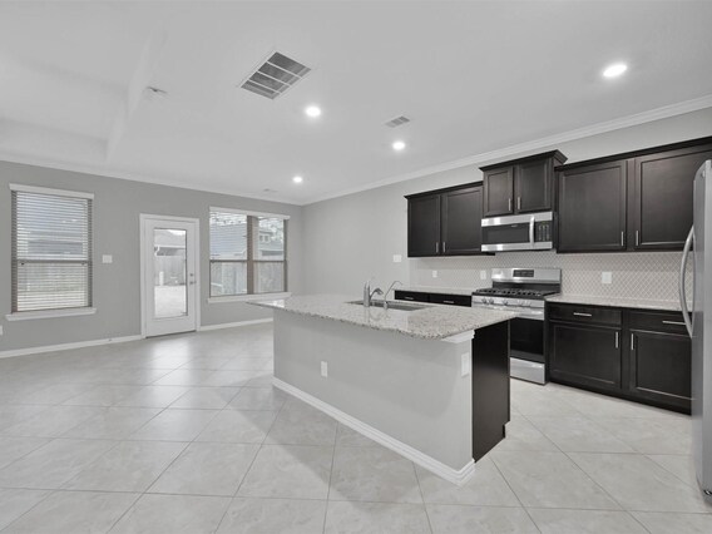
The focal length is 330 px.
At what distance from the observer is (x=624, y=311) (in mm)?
3021

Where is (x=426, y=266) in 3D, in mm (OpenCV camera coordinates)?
(1080, -10, 5237)

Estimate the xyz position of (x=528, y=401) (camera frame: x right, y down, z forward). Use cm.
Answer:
(153, 120, 306)

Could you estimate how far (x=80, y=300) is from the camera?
479 centimetres

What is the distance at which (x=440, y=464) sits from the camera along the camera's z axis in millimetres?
1998

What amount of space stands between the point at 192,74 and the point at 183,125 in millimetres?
1093

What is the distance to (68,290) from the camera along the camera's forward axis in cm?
467

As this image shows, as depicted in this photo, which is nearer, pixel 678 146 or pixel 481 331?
pixel 481 331

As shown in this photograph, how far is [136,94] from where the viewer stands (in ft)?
9.60

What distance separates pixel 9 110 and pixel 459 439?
550cm

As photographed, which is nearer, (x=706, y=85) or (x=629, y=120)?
(x=706, y=85)

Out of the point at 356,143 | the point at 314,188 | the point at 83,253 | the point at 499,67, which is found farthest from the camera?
the point at 314,188

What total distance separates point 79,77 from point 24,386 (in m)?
3.07

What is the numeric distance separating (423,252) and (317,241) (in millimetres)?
2969

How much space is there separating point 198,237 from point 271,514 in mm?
5284

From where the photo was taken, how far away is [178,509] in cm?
166

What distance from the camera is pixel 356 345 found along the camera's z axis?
250 centimetres

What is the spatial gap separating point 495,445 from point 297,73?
307 cm

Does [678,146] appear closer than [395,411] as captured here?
No

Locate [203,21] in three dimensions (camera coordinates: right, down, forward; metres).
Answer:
(-0.94, -1.51, 2.02)

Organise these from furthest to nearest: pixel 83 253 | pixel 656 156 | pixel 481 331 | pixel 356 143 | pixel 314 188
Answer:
pixel 314 188 > pixel 83 253 > pixel 356 143 > pixel 656 156 > pixel 481 331

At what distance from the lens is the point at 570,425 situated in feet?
8.61

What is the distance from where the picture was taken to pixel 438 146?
13.9 ft
